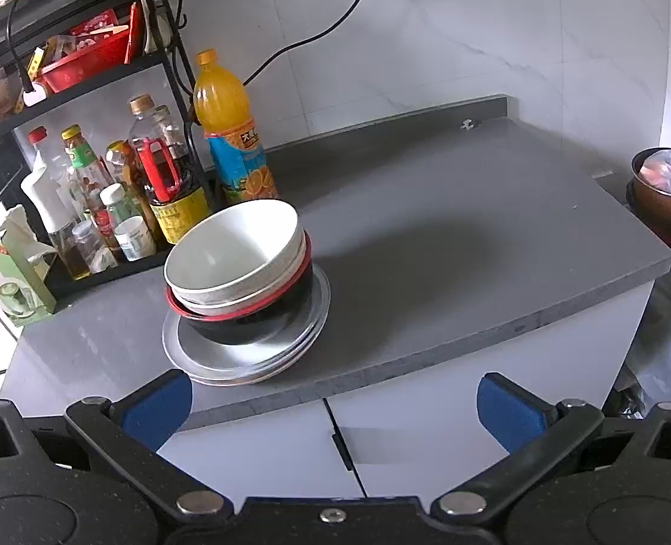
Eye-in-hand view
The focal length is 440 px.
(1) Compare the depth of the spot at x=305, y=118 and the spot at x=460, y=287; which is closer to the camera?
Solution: the spot at x=460, y=287
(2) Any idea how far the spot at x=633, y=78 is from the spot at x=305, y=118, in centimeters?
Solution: about 84.4 centimetres
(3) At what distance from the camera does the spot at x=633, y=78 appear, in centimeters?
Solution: about 86.4 centimetres
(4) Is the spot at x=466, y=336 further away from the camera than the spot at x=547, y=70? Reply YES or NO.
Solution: NO
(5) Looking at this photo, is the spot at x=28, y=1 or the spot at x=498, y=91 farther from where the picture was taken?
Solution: the spot at x=498, y=91
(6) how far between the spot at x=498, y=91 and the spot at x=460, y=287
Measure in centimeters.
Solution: about 54.8 centimetres
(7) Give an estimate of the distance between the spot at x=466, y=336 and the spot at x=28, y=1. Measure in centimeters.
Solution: about 76.0 centimetres
